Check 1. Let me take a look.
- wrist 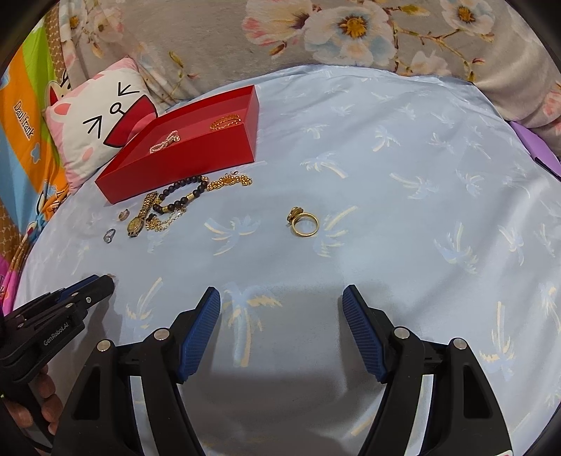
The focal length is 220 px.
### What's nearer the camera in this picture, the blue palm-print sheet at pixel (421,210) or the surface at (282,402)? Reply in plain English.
Of the blue palm-print sheet at pixel (421,210) and the surface at (282,402), the lower depth value goes to the surface at (282,402).

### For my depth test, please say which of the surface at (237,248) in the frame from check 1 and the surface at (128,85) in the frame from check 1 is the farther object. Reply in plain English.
For the surface at (237,248) in the frame from check 1 versus the surface at (128,85) in the frame from check 1, the deeper object is the surface at (128,85) in the frame from check 1.

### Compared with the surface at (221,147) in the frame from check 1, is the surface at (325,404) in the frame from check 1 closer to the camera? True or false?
true

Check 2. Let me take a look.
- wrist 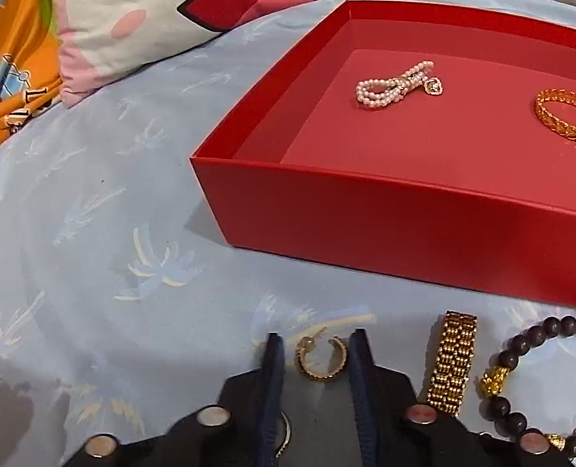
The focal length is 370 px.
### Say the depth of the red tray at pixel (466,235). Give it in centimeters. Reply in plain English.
The red tray at pixel (466,235) is at a depth of 11.0cm.

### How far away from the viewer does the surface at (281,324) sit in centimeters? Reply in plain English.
The scene depth at the surface at (281,324) is 13.8cm.

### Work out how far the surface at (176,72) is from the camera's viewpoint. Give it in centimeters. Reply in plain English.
The distance from the camera to the surface at (176,72) is 34.6cm.

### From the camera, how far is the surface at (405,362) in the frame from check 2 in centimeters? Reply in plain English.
In camera coordinates, the surface at (405,362) in the frame from check 2 has a depth of 11.9cm.

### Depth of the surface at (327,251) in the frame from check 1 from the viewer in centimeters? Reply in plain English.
Relative to the camera, the surface at (327,251) in the frame from check 1 sits at a depth of 14.7cm.

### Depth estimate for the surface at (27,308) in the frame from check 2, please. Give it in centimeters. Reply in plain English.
From the lens, the surface at (27,308) in the frame from check 2 is about 16.8cm away.

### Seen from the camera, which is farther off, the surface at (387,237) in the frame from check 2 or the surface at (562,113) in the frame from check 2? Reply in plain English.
Checking the surface at (387,237) in the frame from check 2 against the surface at (562,113) in the frame from check 2, the farther from the camera turns out to be the surface at (562,113) in the frame from check 2.

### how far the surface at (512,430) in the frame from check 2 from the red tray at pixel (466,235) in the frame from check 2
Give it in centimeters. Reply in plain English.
The surface at (512,430) in the frame from check 2 and the red tray at pixel (466,235) in the frame from check 2 are 6.6cm apart.

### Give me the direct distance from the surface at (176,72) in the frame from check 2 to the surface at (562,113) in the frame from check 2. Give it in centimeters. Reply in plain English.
The direct distance between the surface at (176,72) in the frame from check 2 and the surface at (562,113) in the frame from check 2 works out to 34.6cm.

